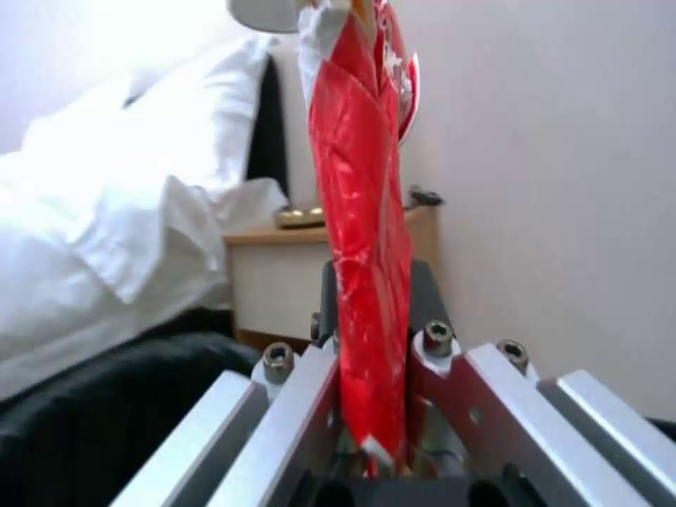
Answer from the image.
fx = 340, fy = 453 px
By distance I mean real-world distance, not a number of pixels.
How much is the distance from the point at (221, 97) to the point at (122, 339)? Use a full sentence. Answer: Measured point to point, the point at (221, 97) and the point at (122, 339) are 23 inches apart.
From the camera's point of view, is the point at (221, 97) more than 20 inches away? Reply YES or NO. Answer: YES
Farther one, the point at (274, 124) or the point at (547, 206)? Use a full sentence. Answer: In terms of distance to the camera, between the point at (274, 124) and the point at (547, 206) the larger belongs to the point at (274, 124).
What is the depth value of the point at (122, 339)? Use a full sentence. Answer: Seen from the camera, the point at (122, 339) lies at a depth of 24 inches.
Which one is deeper in the image, the point at (174, 300) or the point at (68, 479)? Use a full sentence. Answer: Comparing the point at (174, 300) and the point at (68, 479), the more distant object is the point at (174, 300).
Under 20 inches from the camera, the point at (572, 159)? Reply YES or NO. Answer: NO
